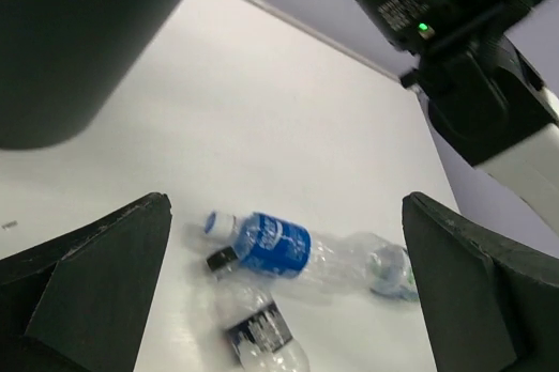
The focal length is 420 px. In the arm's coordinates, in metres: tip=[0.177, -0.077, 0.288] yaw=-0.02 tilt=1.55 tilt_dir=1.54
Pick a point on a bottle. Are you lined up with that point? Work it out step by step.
Bottle: at (274, 361)
Where the gripper would land if lowered vertically: (56, 347)
Gap right in the image ≈ 0.175 m
Gap up in the image ≈ 0.004 m
Image right, in the arm's axes = (cos(yaw), sin(yaw)) = (cos(-0.02), sin(-0.02)) = (1.000, -0.020)
Image up, in the arm's axes = (-sin(yaw), cos(yaw)) = (0.020, 1.000)
Move = gap right · image right + gap up · image up = 0.175 · (1.000, -0.020) + 0.004 · (0.020, 1.000) = (0.175, 0.001) m
Goal = tip + move = (0.177, -0.077) + (0.175, 0.001) = (0.352, -0.076) m
Distance to move = √(0.175² + 0.001²) = 0.175 m
Lined up (within 0.02 m)? 0.175 ≥ 0.02, so no
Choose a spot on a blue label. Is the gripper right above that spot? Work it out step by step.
Blue label: at (280, 253)
Where the gripper would land if lowered vertically: (56, 347)
Gap right in the image ≈ 0.176 m
Gap up in the image ≈ 0.112 m
Image right, in the arm's axes = (cos(yaw), sin(yaw)) = (cos(-0.02), sin(-0.02)) = (1.000, -0.020)
Image up, in the arm's axes = (-sin(yaw), cos(yaw)) = (0.020, 1.000)
Move = gap right · image right + gap up · image up = 0.176 · (1.000, -0.020) + 0.112 · (0.020, 1.000) = (0.178, 0.108) m
Goal = tip + move = (0.177, -0.077) + (0.178, 0.108) = (0.355, 0.031) m
Distance to move = √(0.178² + 0.108²) = 0.208 m
Lined up (within 0.02 m)? 0.208 ≥ 0.02, so no
